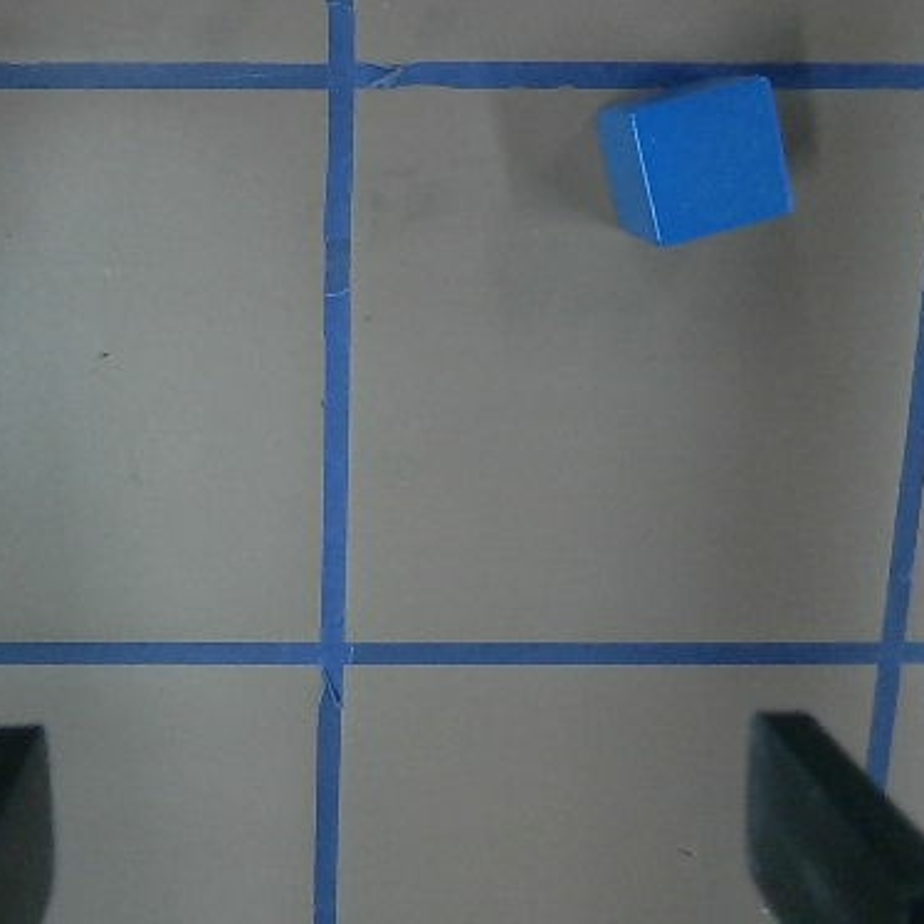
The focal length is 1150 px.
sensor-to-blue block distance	15.6 in
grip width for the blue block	2.4 in
